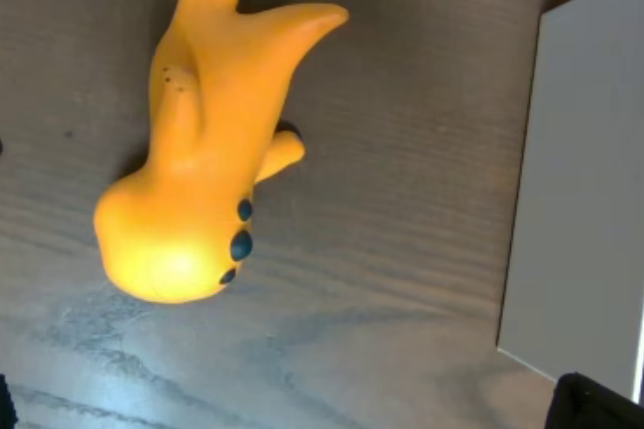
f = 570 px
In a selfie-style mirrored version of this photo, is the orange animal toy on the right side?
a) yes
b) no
a
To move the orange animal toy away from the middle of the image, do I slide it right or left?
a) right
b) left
b
